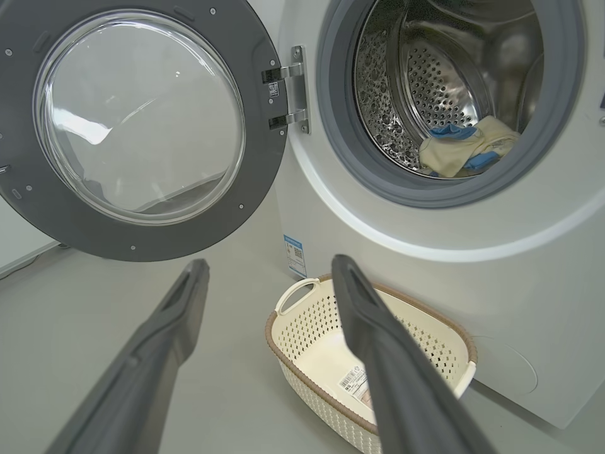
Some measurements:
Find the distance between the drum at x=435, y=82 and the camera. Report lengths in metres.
0.669 m
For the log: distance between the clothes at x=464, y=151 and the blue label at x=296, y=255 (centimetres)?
41.5 cm
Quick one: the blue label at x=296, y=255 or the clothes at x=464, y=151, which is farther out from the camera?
the blue label
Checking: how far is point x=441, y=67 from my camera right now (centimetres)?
66.0 cm
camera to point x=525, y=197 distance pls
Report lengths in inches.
14.6 in
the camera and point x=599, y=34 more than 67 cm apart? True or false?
false
